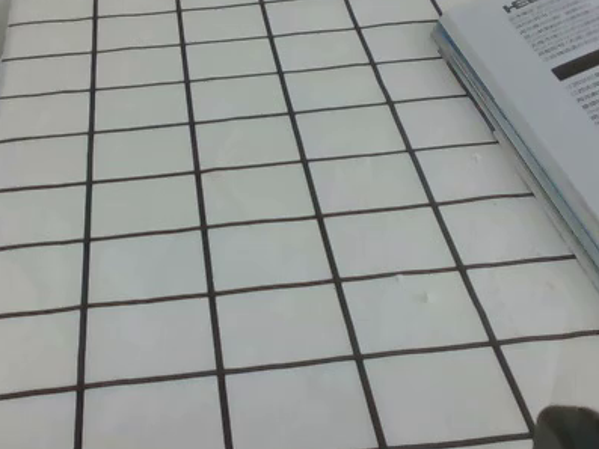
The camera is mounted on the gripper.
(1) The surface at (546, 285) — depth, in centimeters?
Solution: ~36.7 centimeters
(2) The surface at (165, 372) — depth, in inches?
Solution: ~13.1 inches
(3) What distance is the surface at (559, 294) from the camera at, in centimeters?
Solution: ~36.3 centimeters
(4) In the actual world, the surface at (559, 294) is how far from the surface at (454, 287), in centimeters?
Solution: ~3.9 centimeters
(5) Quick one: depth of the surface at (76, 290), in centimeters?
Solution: ~36.6 centimeters
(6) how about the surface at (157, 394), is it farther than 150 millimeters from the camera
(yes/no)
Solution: yes
